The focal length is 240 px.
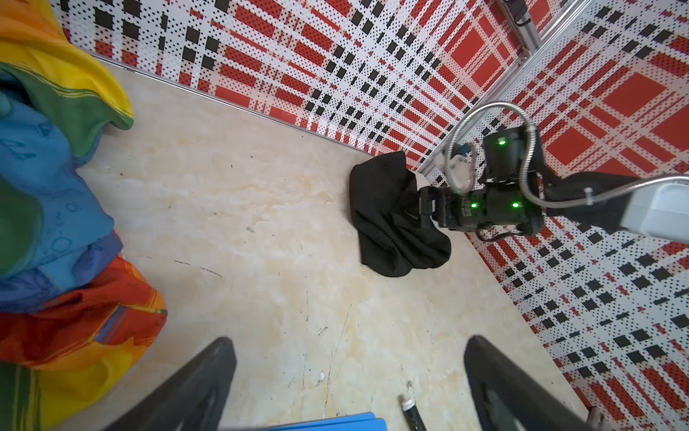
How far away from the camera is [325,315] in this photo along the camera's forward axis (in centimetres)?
30.4

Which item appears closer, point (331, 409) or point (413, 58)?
point (331, 409)

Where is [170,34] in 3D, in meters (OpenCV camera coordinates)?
(-0.303, -0.283, 0.410)

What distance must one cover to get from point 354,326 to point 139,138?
0.36m

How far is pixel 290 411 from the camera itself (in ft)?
0.73

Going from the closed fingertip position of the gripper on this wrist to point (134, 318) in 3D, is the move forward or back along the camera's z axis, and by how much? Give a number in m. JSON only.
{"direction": "forward", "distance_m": 0.075}

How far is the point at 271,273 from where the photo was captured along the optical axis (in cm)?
29.9

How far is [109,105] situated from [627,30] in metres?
0.99

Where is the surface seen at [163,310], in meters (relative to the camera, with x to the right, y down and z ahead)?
(-0.150, 0.073, 0.195)

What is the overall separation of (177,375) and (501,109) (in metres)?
0.93

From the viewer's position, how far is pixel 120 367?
173 millimetres

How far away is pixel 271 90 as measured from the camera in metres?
0.55

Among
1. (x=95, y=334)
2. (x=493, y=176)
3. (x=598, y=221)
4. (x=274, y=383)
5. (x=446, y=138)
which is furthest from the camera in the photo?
(x=446, y=138)

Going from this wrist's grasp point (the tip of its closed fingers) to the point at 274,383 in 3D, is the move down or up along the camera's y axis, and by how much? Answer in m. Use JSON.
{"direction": "down", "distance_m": 0.100}

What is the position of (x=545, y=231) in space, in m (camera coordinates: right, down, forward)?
(0.527, 0.047, 0.648)

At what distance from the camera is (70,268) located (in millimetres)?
161

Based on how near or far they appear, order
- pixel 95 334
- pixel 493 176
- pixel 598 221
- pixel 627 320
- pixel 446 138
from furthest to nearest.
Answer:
pixel 446 138
pixel 627 320
pixel 493 176
pixel 598 221
pixel 95 334

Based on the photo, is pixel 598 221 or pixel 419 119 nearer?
pixel 598 221

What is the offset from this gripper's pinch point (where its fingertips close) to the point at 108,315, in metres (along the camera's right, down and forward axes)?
(-0.158, 0.012, 0.066)

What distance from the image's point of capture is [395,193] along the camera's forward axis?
1.628 ft

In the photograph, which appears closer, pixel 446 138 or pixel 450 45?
pixel 450 45

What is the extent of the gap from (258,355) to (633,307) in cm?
76.4

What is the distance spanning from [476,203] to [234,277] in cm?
34.7

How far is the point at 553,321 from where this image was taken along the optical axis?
0.62 meters

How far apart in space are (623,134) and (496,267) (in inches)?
16.27

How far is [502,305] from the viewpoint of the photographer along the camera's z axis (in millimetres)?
602

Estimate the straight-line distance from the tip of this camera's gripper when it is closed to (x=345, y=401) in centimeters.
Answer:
21.0
